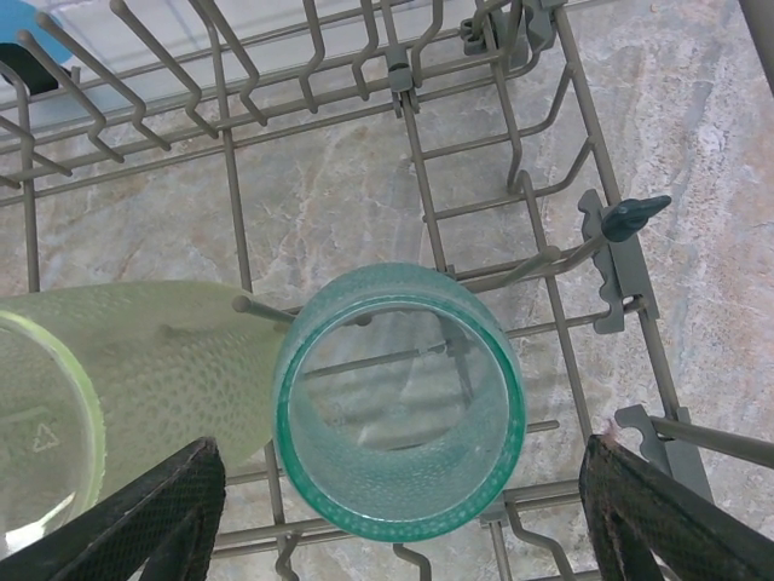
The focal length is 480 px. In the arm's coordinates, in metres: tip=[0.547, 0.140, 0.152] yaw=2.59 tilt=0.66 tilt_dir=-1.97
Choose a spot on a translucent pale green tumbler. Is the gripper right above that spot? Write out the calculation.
Translucent pale green tumbler: at (125, 372)
Going straight down, the gripper lands at: (434, 418)
Error right in the picture ≈ -0.063 m
Error up in the picture ≈ 0.018 m
Picture right, in the arm's axes = (cos(yaw), sin(yaw)) = (cos(2.59), sin(2.59)) = (-0.852, 0.524)
Picture up, in the arm's axes = (-sin(yaw), cos(yaw)) = (-0.524, -0.852)
Move = error right × picture right + error up × picture up = -0.063 × (-0.852, 0.524) + 0.018 × (-0.524, -0.852) = (0.044, -0.048) m
New position = tip + move = (0.547, 0.140) + (0.044, -0.048) = (0.591, 0.092) m
Distance to move = √(0.044² + (-0.048)²) = 0.065 m
Lined up (within 0.02 m)? 0.065 ≥ 0.02, so no
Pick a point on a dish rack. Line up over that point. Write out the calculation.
Dish rack: at (506, 35)
Going straight down, the gripper lands at: (434, 418)
Error right in the picture ≈ 0.038 m
Error up in the picture ≈ 0.170 m
Picture right, in the arm's axes = (cos(yaw), sin(yaw)) = (cos(2.59), sin(2.59)) = (-0.852, 0.524)
Picture up, in the arm's axes = (-sin(yaw), cos(yaw)) = (-0.524, -0.852)
Move = error right × picture right + error up × picture up = 0.038 × (-0.852, 0.524) + 0.170 × (-0.524, -0.852) = (-0.121, -0.125) m
New position = tip + move = (0.547, 0.140) + (-0.121, -0.125) = (0.426, 0.015) m
Distance to move = √((-0.121)² + (-0.125)²) = 0.174 m
Lined up before moving (within 0.02 m)? 0.174 ≥ 0.02, so no
